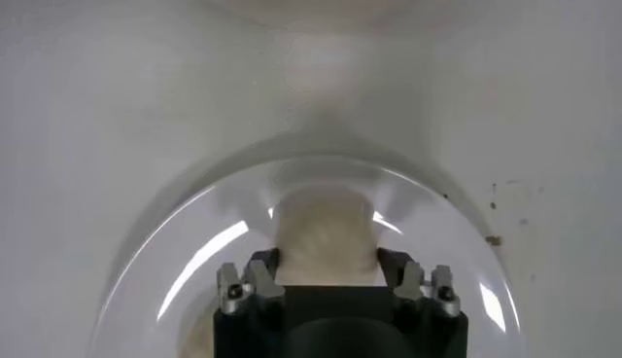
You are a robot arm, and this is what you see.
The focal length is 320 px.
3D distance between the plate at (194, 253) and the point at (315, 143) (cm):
12
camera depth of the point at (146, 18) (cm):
24
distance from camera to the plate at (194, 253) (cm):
23
